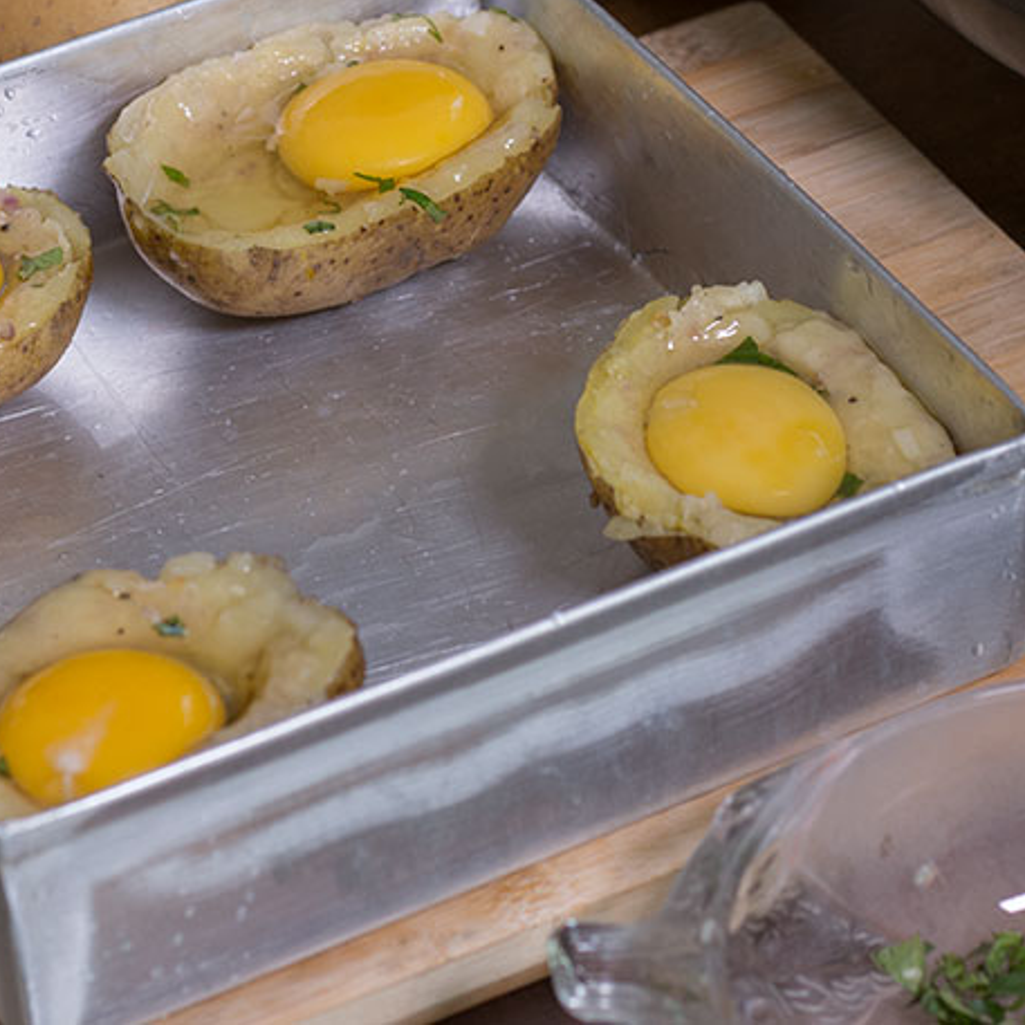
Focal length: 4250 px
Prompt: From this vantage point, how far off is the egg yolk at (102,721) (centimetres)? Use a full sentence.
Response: From the look of it, the egg yolk at (102,721) is 72 cm from the camera.

